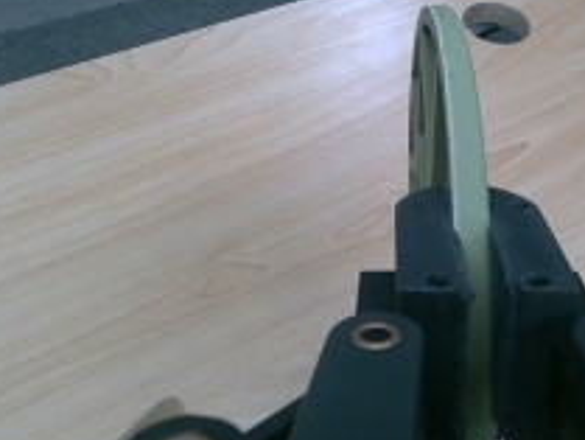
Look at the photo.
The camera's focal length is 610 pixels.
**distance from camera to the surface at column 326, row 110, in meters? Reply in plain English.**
The camera sees the surface at column 326, row 110 at a depth of 0.364 meters.

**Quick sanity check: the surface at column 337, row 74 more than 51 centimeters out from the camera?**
nope

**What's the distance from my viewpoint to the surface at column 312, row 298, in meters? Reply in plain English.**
From the viewpoint of this photo, the surface at column 312, row 298 is 0.289 meters away.

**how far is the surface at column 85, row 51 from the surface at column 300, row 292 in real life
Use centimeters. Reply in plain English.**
The real-world distance between the surface at column 300, row 292 and the surface at column 85, row 51 is approximately 117.2 centimeters.

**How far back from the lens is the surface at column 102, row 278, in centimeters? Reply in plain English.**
The camera is separated from the surface at column 102, row 278 by 30.2 centimeters.

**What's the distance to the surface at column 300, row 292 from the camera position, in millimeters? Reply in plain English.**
The surface at column 300, row 292 sits 291 millimeters from the camera.

